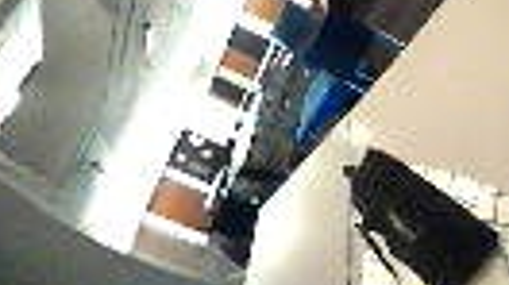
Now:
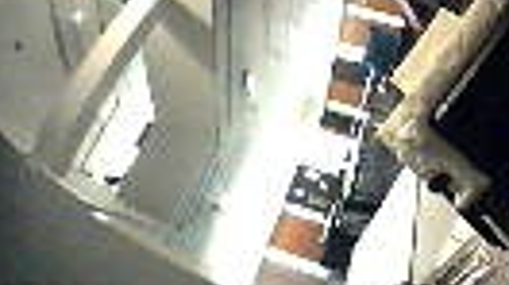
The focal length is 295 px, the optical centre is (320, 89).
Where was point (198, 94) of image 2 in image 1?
[93, 40]
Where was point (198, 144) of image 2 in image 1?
[84, 95]
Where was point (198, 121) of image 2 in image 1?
[88, 70]
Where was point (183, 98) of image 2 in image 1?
[76, 42]
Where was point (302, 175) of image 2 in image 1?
[186, 140]
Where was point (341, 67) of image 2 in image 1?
[239, 36]
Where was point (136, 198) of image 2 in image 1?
[15, 149]
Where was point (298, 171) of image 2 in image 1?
[183, 136]
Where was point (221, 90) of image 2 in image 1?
[118, 40]
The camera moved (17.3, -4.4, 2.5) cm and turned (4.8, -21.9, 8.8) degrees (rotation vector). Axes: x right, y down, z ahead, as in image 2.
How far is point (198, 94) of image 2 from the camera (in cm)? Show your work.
Same point in image 1: (93, 40)
Lens distortion: too large to triangulate
Estimated depth ≈ 394.7 cm
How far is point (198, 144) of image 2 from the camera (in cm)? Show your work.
Same point in image 1: (84, 95)
Lens distortion: too large to triangulate
Estimated depth ≈ 423.8 cm
